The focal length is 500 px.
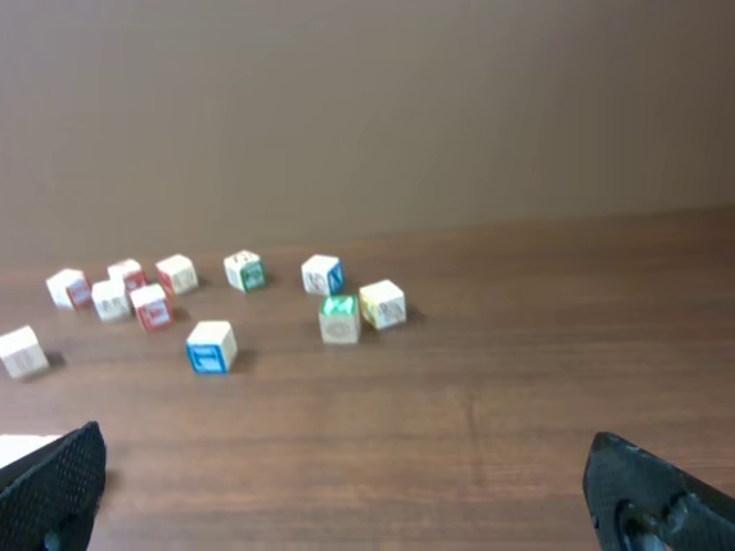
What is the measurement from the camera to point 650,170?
1.978 feet

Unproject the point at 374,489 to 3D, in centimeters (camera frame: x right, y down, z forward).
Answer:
(0.4, 12.9, 29.9)

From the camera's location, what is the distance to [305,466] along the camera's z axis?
0.318 meters

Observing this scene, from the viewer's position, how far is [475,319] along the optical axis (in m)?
0.449

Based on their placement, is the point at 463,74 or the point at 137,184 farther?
the point at 137,184

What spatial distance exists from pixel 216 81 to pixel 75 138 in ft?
0.612

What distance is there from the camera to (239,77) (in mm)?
541

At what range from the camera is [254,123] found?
566 mm

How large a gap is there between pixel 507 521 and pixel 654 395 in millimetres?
151

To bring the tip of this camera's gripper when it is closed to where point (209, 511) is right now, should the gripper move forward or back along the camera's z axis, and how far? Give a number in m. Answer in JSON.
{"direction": "forward", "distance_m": 0.198}

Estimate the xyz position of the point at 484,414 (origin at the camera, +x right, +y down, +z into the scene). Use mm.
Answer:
(81, 96, 348)

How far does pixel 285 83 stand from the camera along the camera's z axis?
0.546 m

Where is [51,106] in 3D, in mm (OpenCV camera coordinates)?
(-363, -194, 550)

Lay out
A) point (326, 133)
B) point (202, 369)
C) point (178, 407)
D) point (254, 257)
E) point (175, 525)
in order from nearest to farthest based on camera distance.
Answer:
point (175, 525), point (178, 407), point (202, 369), point (254, 257), point (326, 133)

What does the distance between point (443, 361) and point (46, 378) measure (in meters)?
0.342

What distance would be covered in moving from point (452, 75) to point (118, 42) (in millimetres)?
364

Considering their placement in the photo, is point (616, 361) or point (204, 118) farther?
point (204, 118)

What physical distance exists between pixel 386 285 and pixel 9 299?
45.1 cm

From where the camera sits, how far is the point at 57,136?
56.7cm

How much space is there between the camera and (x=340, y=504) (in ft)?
0.954

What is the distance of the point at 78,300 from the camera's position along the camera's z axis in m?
0.533

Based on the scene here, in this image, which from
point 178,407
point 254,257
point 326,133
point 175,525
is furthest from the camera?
point 326,133

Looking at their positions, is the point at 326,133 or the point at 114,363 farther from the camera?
the point at 326,133

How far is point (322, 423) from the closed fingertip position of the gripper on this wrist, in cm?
26.6

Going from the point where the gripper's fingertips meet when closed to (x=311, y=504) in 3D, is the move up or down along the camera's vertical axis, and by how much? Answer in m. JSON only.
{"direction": "down", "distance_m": 0.101}

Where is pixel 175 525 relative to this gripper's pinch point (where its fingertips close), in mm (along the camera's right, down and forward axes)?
(-109, 113, 191)

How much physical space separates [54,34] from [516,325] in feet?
1.843
